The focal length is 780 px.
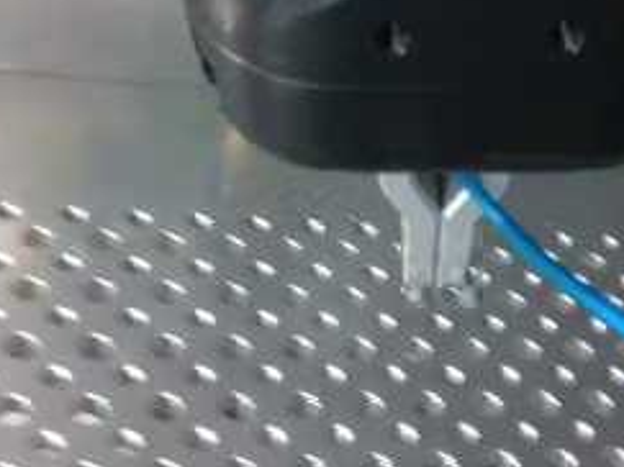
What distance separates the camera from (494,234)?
0.968ft

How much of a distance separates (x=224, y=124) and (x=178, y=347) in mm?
101

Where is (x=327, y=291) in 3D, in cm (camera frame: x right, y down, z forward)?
(0.5, 2.0, 26.5)

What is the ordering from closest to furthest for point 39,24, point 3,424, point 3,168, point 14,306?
point 3,424 < point 14,306 < point 3,168 < point 39,24

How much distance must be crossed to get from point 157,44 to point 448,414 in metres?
0.19

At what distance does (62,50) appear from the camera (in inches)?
12.51

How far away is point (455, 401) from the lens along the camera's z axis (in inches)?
9.69

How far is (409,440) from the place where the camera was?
0.781 ft

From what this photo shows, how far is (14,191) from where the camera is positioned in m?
0.27

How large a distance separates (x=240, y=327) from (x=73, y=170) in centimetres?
8.4

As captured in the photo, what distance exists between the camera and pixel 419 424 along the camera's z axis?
23.9 centimetres

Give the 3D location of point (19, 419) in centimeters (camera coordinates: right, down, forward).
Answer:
(-7.9, 5.1, 22.1)

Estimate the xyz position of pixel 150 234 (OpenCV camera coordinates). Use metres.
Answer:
(-0.054, 0.000, 0.268)

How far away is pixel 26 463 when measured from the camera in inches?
8.43

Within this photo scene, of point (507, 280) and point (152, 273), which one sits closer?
point (152, 273)

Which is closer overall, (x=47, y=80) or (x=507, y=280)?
(x=507, y=280)

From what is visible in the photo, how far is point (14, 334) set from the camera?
0.24 metres

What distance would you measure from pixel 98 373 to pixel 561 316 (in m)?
0.16

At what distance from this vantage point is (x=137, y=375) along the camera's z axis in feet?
0.77

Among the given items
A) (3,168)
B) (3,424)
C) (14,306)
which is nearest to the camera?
(3,424)

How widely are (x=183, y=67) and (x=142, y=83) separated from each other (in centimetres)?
1.9

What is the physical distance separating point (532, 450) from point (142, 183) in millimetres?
160
